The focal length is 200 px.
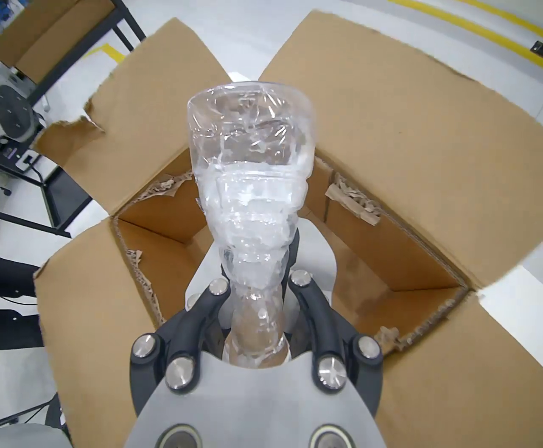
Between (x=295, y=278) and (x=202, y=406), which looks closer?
(x=202, y=406)

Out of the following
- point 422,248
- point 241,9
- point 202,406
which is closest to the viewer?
point 202,406

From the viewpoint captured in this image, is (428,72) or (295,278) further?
(428,72)

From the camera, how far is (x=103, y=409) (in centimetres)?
17.6

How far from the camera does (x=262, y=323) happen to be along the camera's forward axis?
0.09 m

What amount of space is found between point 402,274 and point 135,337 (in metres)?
0.29

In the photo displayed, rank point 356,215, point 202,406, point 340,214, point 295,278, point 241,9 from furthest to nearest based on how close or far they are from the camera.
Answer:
point 241,9, point 340,214, point 356,215, point 295,278, point 202,406

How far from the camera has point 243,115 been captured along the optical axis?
0.268 ft

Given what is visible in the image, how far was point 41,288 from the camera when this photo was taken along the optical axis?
231 millimetres

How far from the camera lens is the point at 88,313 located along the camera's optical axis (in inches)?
8.32

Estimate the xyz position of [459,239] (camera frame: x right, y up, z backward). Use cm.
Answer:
(14.9, -1.0, -15.0)

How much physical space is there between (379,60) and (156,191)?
0.29 meters

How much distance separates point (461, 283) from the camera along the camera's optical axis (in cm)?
15.2

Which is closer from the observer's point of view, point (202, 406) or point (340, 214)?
point (202, 406)

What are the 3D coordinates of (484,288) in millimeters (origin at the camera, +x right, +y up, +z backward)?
(161, -46, -140)

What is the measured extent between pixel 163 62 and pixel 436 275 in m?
0.36

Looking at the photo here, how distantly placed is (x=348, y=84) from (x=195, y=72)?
17.6 cm

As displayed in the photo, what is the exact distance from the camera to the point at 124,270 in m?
0.23

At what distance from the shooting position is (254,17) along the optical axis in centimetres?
156.1

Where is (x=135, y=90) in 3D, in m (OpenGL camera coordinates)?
(-0.153, 0.160, -0.232)

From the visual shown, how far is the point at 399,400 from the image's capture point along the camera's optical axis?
0.14 m

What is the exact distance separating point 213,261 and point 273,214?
40mm

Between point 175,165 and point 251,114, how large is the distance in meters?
0.21
